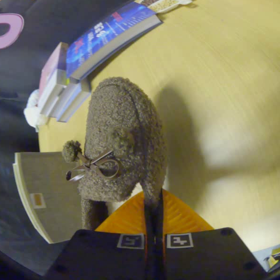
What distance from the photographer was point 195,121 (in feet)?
0.671

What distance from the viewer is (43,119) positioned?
56.2cm

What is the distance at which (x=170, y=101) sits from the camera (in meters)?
0.230

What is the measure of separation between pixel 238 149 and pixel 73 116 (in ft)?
1.406

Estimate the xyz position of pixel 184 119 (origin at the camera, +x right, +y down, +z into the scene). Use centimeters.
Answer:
(6.4, -3.4, 21.6)

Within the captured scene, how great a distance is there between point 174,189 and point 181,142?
0.268 ft

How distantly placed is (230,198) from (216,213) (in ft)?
0.116

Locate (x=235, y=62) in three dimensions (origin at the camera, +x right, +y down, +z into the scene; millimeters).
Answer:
(134, -130, 164)

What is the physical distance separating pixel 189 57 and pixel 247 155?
194 mm

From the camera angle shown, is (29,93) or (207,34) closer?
(207,34)

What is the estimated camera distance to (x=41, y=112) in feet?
1.296

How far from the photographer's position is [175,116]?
22.4cm

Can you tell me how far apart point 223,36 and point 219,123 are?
172 mm

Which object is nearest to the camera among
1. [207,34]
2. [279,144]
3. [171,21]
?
[279,144]

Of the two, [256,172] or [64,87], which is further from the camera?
[64,87]

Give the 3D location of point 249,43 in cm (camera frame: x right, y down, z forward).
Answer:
(16.3, -16.9, 14.3)

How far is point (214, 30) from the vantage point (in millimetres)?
176

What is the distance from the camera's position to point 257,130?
5.97 inches

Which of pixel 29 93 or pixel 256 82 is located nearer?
pixel 256 82

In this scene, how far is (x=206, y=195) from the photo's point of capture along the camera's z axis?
191 mm

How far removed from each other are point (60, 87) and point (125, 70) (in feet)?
0.588

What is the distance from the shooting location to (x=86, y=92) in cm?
36.7

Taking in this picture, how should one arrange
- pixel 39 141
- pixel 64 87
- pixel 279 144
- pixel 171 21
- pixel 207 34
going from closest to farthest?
pixel 279 144
pixel 207 34
pixel 171 21
pixel 64 87
pixel 39 141
